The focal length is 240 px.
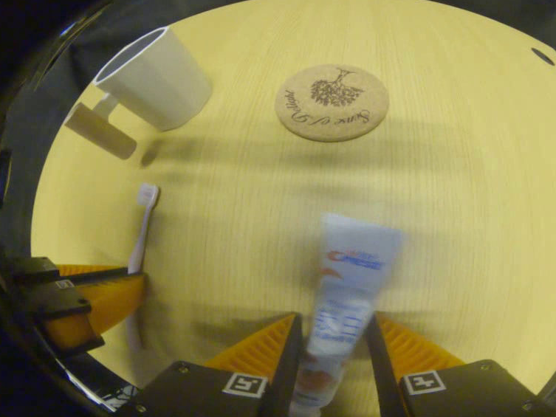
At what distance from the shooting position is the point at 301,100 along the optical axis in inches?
7.29

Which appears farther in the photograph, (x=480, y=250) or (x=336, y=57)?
(x=336, y=57)

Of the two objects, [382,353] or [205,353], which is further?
[205,353]

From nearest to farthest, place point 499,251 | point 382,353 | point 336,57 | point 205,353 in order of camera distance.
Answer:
point 382,353 < point 499,251 < point 205,353 < point 336,57

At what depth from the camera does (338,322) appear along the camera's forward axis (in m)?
0.123

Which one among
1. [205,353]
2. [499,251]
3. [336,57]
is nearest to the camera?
[499,251]

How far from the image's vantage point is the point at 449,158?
5.54 inches

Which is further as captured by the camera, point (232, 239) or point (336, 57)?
point (336, 57)

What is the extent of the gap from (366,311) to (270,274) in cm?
7.0

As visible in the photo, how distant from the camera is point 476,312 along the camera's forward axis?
108 mm

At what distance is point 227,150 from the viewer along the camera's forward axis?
19.1cm

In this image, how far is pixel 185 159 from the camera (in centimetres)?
20.2

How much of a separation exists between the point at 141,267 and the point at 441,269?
0.821 ft

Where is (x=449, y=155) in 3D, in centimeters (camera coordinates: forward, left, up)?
(14.1, -12.7, 4.9)

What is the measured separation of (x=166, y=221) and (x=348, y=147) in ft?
0.543

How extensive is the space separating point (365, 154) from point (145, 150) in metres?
0.223

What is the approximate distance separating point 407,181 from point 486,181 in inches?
2.75

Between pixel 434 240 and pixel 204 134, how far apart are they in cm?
21.4

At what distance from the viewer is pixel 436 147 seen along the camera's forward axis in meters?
0.145

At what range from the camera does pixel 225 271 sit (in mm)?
167

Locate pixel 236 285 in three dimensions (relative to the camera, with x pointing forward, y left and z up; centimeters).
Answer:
(16.3, 3.2, -6.3)

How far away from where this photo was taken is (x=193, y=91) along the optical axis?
0.187 meters

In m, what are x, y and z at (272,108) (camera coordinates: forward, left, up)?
(0.192, 0.009, 0.099)
